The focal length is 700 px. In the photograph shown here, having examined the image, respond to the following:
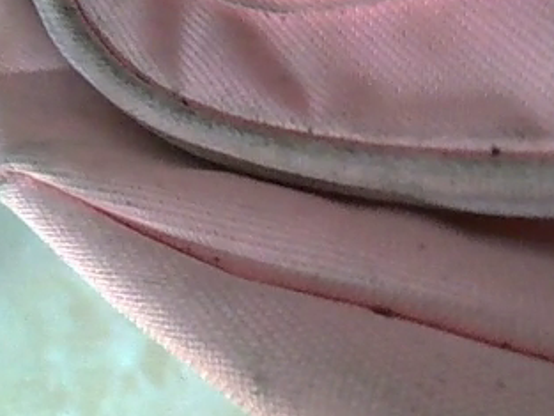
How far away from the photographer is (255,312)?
8.4cm

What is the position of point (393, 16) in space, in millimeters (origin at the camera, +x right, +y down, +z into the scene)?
(16, -27, 99)

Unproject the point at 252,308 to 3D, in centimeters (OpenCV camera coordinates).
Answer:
(-0.3, 1.2, 8.5)

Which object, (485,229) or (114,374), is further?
(114,374)

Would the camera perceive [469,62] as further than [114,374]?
No

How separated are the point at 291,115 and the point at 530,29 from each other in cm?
3.6

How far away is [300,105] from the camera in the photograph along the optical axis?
0.10 meters

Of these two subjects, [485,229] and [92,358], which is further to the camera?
[92,358]

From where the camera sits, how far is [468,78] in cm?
9.2

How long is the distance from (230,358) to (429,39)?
0.165 feet

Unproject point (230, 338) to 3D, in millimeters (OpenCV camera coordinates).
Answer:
(-5, 16, 82)

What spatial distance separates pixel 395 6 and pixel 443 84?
0.54 inches

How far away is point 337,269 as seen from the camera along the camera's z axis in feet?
0.29

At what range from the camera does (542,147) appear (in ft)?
0.28

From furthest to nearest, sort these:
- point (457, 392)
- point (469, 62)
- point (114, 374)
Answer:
point (114, 374) > point (469, 62) > point (457, 392)

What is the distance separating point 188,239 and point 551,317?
4.9 cm

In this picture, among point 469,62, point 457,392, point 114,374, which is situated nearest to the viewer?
point 457,392

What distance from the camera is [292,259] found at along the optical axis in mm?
90

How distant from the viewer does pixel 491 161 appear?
0.09 m

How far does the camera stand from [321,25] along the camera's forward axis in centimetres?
10.6

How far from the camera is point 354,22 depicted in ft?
0.34
